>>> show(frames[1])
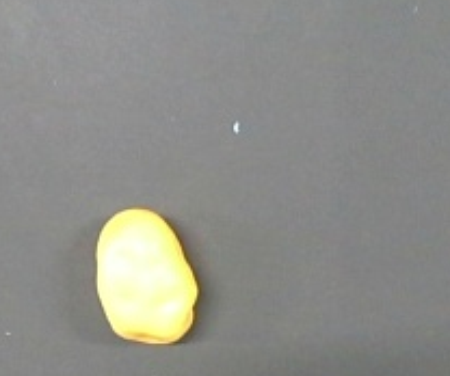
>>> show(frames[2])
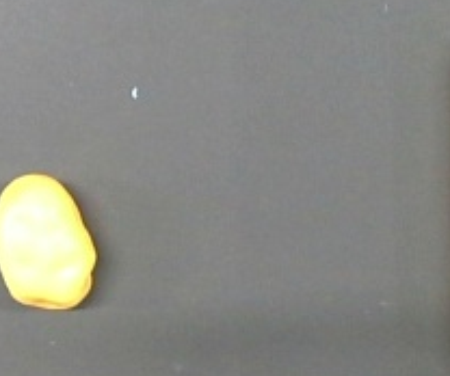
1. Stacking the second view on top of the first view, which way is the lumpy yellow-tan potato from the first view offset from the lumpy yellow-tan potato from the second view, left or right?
right
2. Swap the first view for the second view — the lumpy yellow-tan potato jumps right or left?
left
